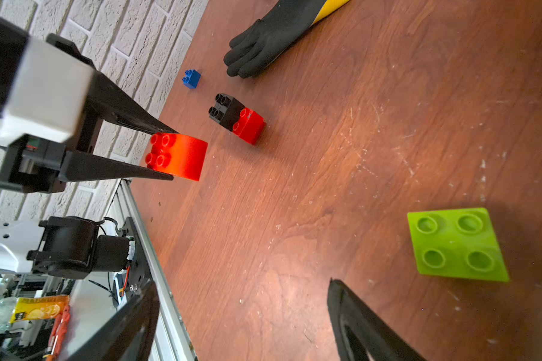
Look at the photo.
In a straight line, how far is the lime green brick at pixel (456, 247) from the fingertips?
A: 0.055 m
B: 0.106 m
B
